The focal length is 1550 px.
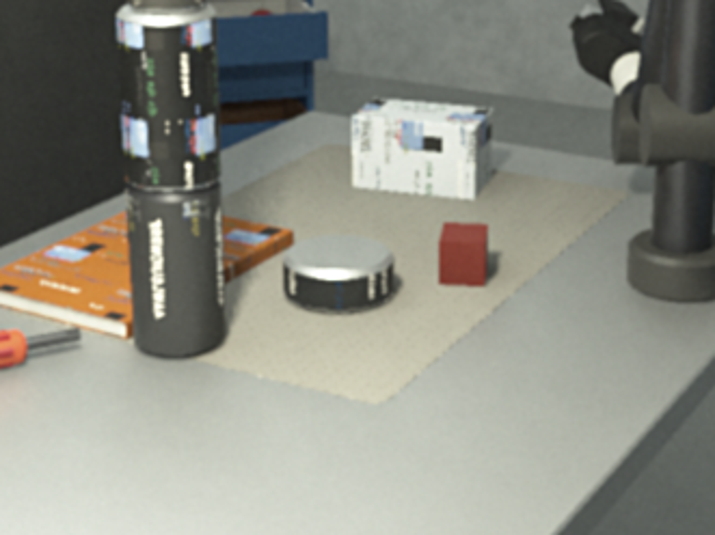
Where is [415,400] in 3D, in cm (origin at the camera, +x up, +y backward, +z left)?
(-8.8, -102.9, -3.9)

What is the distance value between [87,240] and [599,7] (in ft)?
2.02

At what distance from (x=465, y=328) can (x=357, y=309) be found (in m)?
0.08

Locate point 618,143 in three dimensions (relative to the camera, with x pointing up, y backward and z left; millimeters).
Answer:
(108, -1337, -227)

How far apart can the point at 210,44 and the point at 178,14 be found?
31 millimetres

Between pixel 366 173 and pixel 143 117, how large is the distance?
1.411ft

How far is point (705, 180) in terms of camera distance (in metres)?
1.16

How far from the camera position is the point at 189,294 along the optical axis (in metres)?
1.07

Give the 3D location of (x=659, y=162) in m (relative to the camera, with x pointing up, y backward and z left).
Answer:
(0.079, -1.157, -0.227)

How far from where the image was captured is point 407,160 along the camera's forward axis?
1.41 m

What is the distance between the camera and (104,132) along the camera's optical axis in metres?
1.78

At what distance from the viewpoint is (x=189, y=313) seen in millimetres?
1074

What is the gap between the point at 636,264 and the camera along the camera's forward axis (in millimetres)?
1191

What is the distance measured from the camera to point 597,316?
1.16m

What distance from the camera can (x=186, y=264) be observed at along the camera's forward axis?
1060 millimetres

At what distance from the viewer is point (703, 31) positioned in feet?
3.62
